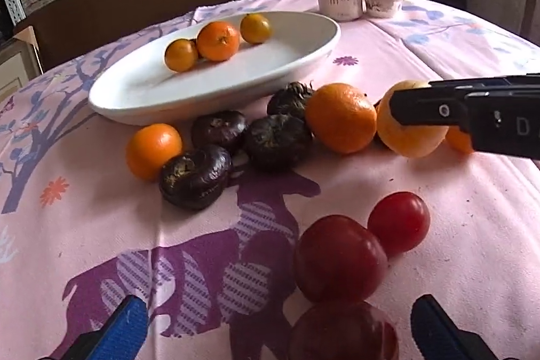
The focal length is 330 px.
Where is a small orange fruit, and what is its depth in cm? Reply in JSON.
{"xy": [340, 116], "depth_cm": 18.1}
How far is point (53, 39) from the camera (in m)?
0.85
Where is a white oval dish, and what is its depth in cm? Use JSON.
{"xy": [139, 92], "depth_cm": 30.8}
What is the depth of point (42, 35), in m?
0.82
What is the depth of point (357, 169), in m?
0.20
